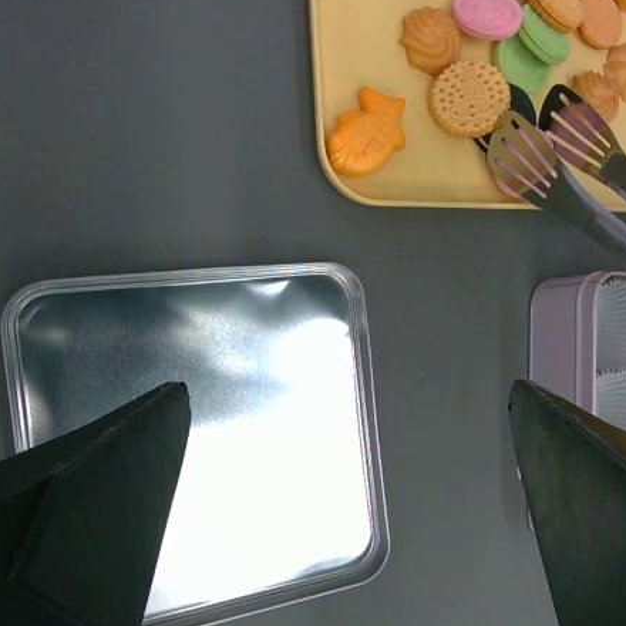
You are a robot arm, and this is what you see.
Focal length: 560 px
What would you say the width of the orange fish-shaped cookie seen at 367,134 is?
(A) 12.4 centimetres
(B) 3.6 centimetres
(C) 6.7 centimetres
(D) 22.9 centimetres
(B)

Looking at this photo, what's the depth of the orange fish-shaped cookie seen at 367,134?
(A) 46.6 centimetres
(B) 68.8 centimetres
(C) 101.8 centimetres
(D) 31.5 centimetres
(D)

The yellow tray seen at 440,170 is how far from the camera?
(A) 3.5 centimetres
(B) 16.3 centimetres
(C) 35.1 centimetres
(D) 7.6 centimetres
(C)

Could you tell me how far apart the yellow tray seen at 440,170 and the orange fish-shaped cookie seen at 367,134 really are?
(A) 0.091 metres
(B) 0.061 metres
(B)

